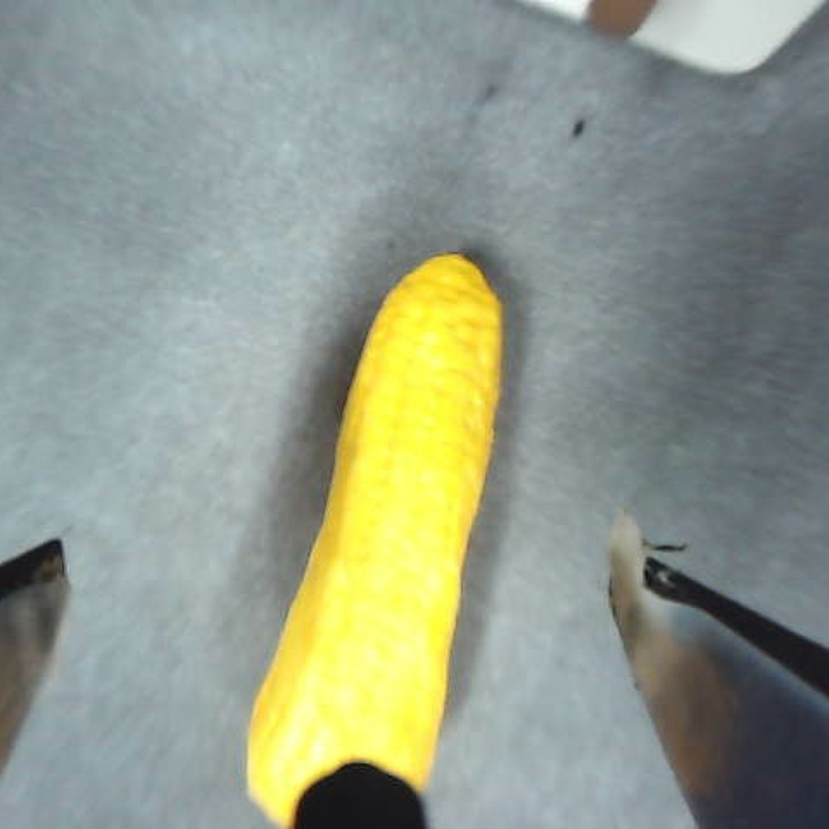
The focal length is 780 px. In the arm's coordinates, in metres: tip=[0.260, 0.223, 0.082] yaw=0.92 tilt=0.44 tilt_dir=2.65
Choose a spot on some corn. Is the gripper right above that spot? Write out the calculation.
Corn: pixel (403, 551)
Where the gripper would land: (357, 542)
Error right in the image: about 0.010 m
Error up in the image: about -0.002 m
Image right, in the arm's axes = (cos(yaw), sin(yaw)) = (cos(0.92), sin(0.92)) = (0.606, 0.796)
Image up, in the arm's axes = (-sin(yaw), cos(yaw)) = (-0.796, 0.606)
Move = error right * image right + error up * image up = 0.010 * (0.606, 0.796) + (-0.002) * (-0.796, 0.606) = (0.008, 0.007) m
Target = tip + move = (0.260, 0.223) + (0.008, 0.007) = (0.268, 0.230) m
Length of the move = sqrt(0.008^2 + 0.007^2) = 0.011 m
Lined up (within 0.02 m)? 0.011 < 0.02, so yes
